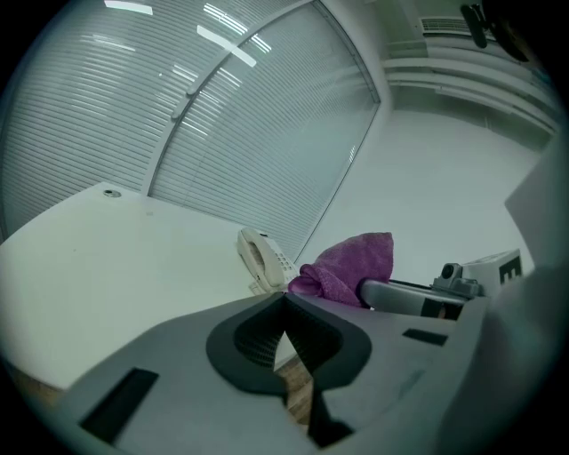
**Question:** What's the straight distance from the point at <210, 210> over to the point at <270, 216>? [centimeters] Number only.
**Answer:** 35.8

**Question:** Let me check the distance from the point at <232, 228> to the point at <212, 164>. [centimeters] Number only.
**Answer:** 30.8

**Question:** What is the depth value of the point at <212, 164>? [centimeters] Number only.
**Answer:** 52.8

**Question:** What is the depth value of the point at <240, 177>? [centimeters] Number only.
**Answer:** 62.3

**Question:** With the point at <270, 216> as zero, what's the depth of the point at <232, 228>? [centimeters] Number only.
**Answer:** -22.5

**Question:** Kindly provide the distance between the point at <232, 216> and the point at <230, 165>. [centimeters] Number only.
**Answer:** 26.2

